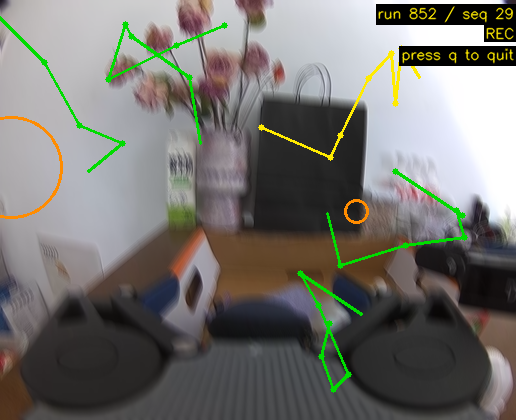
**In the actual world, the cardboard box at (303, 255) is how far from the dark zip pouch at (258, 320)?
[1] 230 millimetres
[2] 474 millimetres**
1

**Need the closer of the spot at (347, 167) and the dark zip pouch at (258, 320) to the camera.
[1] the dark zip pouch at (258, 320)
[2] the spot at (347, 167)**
1

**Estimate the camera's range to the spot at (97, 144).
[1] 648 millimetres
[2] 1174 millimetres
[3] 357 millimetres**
1

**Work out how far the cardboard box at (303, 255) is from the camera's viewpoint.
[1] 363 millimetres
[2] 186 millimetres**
1

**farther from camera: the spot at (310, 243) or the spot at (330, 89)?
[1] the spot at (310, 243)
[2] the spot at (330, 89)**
2

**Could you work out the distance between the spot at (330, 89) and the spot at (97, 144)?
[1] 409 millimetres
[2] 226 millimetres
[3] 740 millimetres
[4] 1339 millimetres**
3

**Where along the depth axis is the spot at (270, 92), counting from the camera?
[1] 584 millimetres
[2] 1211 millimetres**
1

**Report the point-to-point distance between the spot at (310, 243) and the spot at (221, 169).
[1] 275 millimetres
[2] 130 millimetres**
1

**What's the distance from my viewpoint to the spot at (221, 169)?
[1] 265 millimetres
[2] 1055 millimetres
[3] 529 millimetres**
3

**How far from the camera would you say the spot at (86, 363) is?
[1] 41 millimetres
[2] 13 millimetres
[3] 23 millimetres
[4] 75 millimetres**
1

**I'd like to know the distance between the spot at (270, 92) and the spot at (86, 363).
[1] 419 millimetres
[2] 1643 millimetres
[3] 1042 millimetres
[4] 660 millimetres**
4

